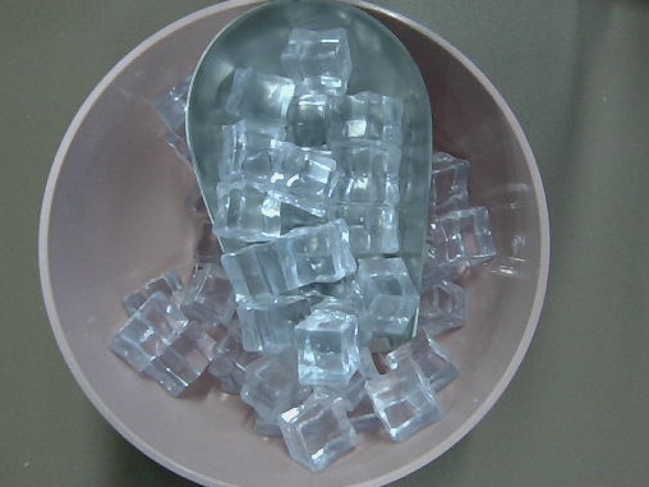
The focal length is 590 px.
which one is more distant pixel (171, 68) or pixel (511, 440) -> The more distant is pixel (511, 440).
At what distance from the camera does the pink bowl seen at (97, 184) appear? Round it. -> 26 cm from the camera.
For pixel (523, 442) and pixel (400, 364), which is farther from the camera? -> That's pixel (523, 442).
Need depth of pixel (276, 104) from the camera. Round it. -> The depth is 24 cm.
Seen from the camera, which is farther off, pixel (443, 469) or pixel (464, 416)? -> Pixel (443, 469) sits farther back.
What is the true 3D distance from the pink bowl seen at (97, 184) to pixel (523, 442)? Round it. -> That's roughly 25 cm.
